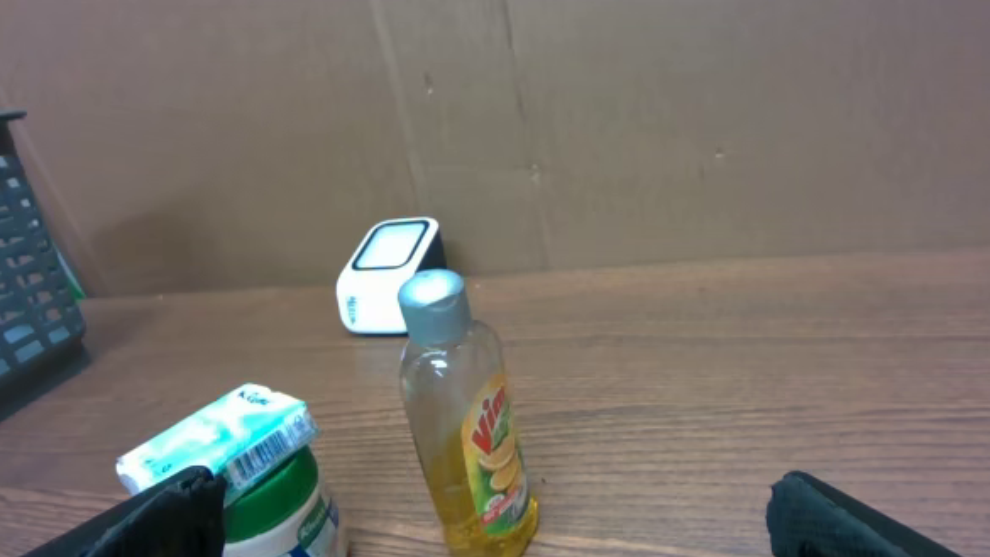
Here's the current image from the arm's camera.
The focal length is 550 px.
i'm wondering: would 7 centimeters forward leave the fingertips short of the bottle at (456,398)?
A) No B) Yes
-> B) Yes
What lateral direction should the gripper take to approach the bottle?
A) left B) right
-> A) left
